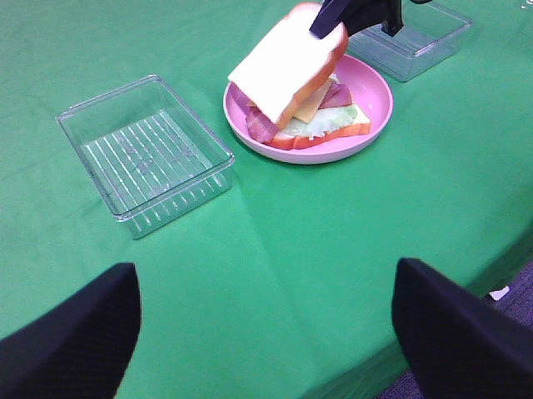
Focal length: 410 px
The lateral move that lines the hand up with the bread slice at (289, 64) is 0.032m right.
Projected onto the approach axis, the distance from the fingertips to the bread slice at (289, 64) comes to 0.362m.
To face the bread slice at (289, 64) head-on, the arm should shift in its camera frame up.
